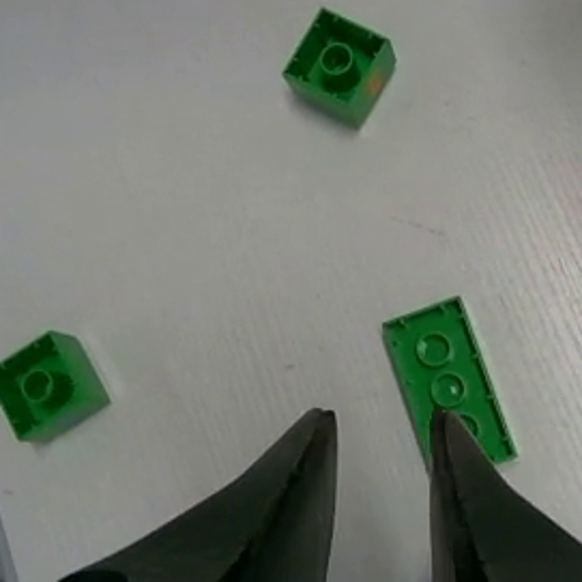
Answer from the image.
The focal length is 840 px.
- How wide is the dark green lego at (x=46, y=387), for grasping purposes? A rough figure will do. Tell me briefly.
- Around 0.04m across.
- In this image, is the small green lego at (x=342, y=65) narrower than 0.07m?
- Yes
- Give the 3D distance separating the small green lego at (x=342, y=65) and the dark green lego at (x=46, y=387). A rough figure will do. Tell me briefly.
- Approximately 0.17m.
